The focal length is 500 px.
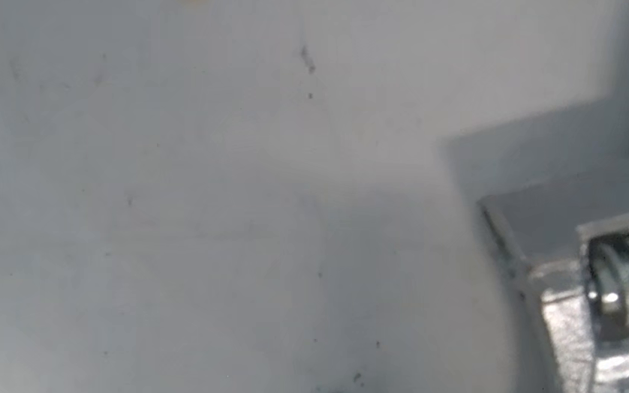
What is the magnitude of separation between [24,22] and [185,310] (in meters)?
0.060

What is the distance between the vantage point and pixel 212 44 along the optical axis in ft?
0.324

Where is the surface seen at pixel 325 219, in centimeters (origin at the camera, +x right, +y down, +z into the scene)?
(0.2, 0.5, 9.2)

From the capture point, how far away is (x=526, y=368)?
0.082 metres

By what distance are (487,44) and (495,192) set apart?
0.023 metres

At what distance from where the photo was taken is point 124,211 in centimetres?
10.0

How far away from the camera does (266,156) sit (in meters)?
0.095

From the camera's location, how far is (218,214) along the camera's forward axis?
0.096m

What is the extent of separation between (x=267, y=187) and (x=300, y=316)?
0.076ft

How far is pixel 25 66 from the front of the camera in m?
0.106

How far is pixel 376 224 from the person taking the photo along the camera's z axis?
0.295 feet

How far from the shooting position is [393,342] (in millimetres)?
87

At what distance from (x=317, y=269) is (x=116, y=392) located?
0.154ft

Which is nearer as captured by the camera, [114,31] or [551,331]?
[551,331]

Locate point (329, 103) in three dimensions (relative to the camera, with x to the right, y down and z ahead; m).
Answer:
(0.003, -0.014, 0.093)

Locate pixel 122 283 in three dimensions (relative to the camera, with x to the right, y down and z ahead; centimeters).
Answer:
(-3.7, 1.7, 9.9)

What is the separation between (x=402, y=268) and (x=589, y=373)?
34 millimetres

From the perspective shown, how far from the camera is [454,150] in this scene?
88 millimetres
